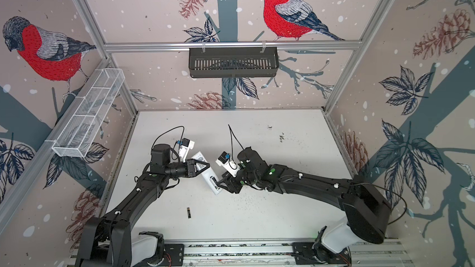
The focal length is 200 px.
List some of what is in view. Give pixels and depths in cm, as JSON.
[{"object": "aluminium front rail", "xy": [225, 254], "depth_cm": 76.1}, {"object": "white wire mesh basket", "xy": [79, 136], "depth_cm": 73.2}]
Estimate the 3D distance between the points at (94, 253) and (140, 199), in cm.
14.2
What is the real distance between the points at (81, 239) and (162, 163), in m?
0.296
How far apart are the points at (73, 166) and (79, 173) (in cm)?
5.2
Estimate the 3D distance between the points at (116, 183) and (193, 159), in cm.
45.8
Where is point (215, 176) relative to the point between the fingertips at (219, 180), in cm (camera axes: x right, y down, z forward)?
-1.7, -2.0, -0.7
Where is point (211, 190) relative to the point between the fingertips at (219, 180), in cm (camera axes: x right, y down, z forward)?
-3.3, 3.7, -1.4
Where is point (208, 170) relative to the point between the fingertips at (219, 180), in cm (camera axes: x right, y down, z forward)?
-4.4, -4.5, -1.6
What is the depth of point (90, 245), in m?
0.419
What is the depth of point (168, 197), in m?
0.907
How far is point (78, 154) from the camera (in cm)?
66.3
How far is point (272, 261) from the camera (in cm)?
73.6
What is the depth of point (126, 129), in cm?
123.6
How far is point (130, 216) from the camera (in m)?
0.476
